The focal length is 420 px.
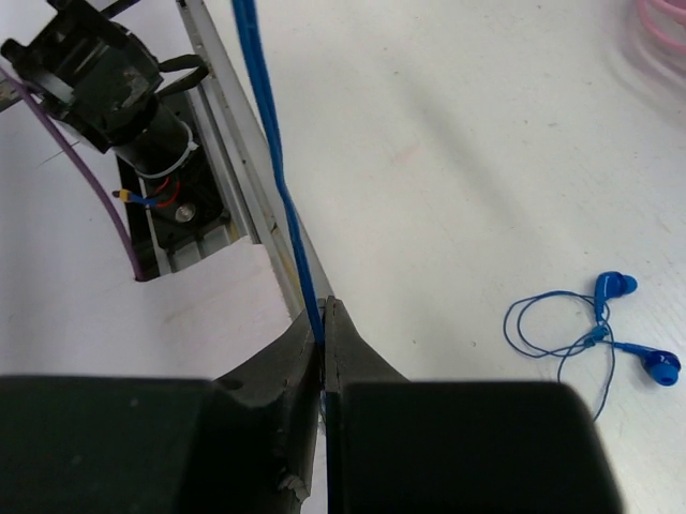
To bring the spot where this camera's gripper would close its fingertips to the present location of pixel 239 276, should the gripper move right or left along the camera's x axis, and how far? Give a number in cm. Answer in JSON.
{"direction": "left", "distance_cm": 7.8}

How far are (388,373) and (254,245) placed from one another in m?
0.278

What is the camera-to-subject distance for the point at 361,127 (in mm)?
363

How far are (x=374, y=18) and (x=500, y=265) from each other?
28.4 cm

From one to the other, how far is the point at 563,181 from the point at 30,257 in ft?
1.634

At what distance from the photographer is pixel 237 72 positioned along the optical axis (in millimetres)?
443

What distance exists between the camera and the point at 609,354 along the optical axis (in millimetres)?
244

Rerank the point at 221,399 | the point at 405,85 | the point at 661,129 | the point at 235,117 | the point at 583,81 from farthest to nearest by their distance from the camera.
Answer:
the point at 235,117, the point at 405,85, the point at 583,81, the point at 661,129, the point at 221,399

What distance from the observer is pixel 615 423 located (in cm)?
23.0

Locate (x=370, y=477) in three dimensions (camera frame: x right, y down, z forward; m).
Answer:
(0.002, 0.016, 0.030)

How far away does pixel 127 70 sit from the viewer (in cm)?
29.8

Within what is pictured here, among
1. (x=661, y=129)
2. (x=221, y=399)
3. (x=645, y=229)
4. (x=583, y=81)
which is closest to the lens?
(x=221, y=399)

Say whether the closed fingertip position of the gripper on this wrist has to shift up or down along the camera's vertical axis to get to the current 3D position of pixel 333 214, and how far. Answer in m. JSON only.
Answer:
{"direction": "up", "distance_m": 0.056}

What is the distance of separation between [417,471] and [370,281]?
0.276 meters

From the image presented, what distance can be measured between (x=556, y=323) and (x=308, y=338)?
0.683 feet

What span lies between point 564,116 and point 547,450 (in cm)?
34.0

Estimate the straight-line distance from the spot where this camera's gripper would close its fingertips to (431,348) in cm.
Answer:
14.7

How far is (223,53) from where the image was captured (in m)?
0.469

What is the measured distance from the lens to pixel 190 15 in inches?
20.88

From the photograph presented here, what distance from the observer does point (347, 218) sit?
332mm

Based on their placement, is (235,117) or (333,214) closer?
(333,214)

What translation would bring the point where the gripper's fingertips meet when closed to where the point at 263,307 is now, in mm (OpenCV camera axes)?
(-55, 18, 173)

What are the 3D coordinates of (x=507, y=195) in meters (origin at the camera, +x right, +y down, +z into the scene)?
(0.118, -0.049, 0.300)

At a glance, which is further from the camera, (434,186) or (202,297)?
(202,297)

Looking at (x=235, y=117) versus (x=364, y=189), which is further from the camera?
(x=235, y=117)

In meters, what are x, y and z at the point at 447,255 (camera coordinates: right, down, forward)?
(0.073, -0.006, 0.297)

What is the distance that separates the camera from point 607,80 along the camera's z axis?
31.1 centimetres
